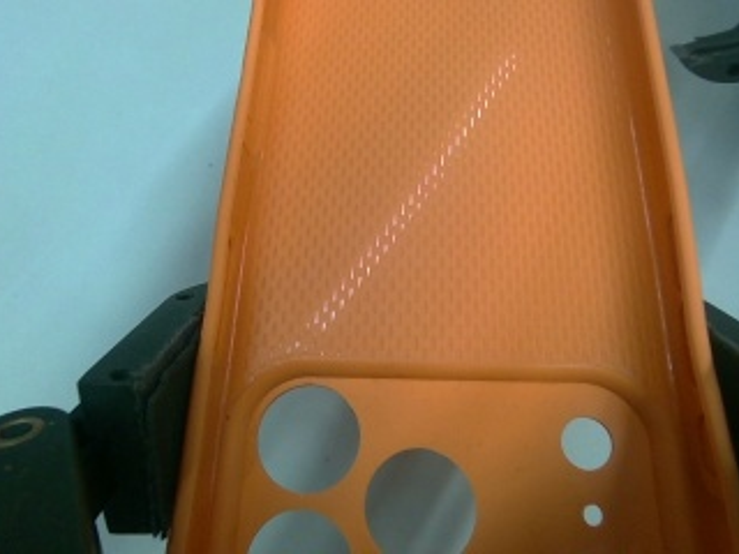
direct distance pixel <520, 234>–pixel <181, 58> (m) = 0.16
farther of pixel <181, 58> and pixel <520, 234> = pixel <181, 58>
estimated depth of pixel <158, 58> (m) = 0.19
